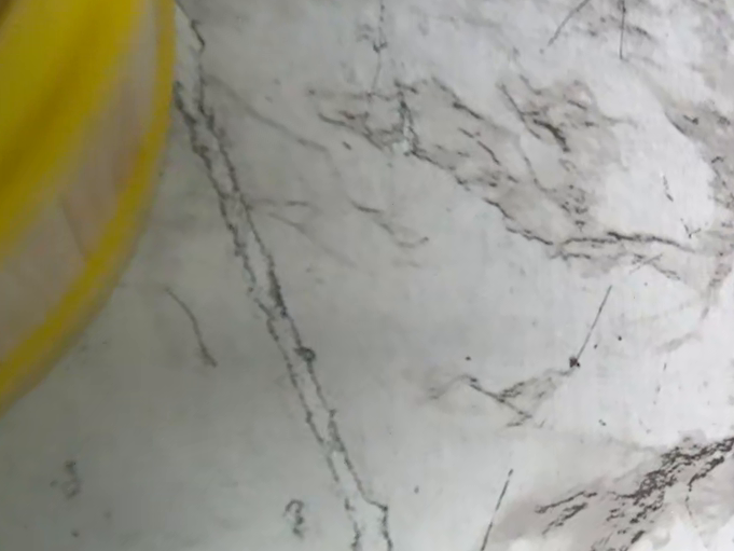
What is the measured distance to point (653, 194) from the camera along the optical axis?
17.9 cm

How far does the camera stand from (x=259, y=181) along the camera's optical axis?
0.16 metres

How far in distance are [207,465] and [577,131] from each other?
106mm

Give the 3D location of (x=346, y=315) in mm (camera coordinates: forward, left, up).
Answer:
(157, 3, -8)

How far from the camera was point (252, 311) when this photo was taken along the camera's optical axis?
0.504 feet

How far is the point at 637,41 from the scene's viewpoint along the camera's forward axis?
187mm

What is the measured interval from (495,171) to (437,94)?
1.9cm

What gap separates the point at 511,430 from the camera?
6.20 inches

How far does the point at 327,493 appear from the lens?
0.486 feet

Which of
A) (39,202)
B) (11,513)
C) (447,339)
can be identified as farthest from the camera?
(447,339)

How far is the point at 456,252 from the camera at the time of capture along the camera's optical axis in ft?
0.54

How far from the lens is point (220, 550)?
5.63 inches

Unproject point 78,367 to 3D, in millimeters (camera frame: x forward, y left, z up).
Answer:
(147, 44, -16)

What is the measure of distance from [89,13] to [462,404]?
9.1cm

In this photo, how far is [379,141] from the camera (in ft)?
0.55

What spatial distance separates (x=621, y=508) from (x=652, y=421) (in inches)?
0.86

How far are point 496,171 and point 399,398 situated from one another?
0.05m

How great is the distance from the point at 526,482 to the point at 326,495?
0.135 feet

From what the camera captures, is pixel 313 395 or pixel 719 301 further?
pixel 719 301

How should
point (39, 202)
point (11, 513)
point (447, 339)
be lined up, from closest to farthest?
1. point (39, 202)
2. point (11, 513)
3. point (447, 339)

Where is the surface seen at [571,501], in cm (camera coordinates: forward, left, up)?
(15.7, -4.3, -4.7)

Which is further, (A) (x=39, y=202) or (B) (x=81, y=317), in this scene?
(B) (x=81, y=317)

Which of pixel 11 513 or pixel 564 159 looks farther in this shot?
pixel 564 159
